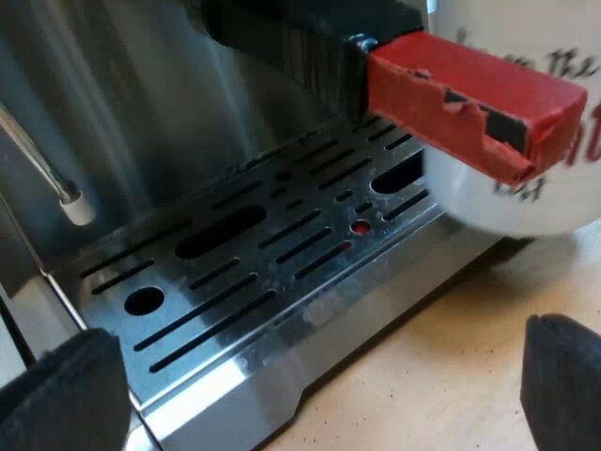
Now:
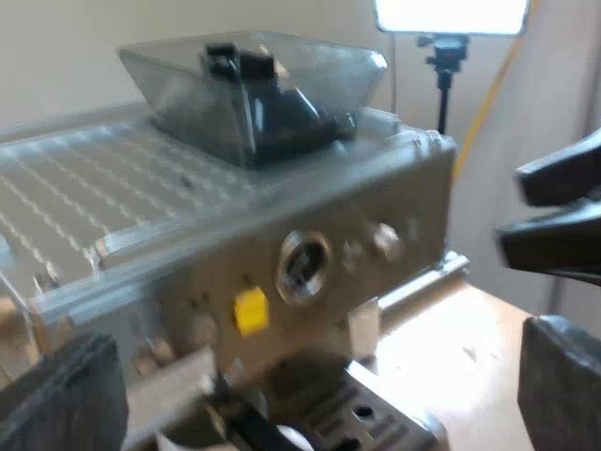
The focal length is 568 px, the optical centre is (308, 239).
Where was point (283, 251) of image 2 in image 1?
out of view
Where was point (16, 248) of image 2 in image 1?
out of view
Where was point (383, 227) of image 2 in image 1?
out of view
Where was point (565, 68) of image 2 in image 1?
out of view
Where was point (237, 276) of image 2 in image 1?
out of view
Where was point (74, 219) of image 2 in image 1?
out of view
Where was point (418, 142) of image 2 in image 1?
out of view
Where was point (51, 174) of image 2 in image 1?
out of view
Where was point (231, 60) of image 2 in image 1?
out of view
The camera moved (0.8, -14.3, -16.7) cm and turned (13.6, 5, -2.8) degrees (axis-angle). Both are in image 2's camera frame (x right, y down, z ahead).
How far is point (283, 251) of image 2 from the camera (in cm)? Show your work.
Same point in image 1: out of view, so can't triangulate
Estimated depth ≈ 32.9 cm
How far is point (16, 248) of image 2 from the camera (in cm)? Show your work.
Same point in image 1: out of view, so can't triangulate
Estimated depth ≈ 28.4 cm
